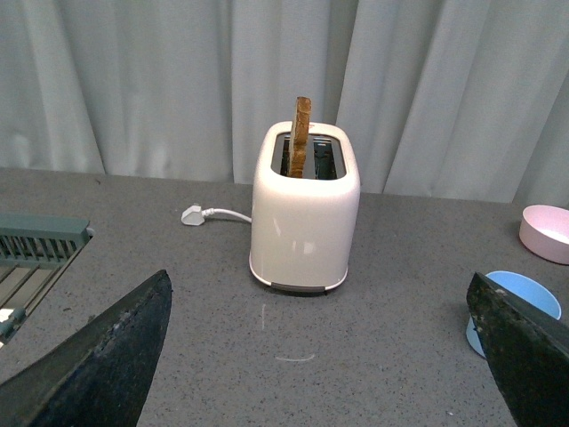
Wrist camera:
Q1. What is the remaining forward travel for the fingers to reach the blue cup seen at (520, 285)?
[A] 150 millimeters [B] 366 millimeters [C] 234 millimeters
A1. C

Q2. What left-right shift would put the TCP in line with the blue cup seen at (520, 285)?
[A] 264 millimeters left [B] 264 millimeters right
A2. B

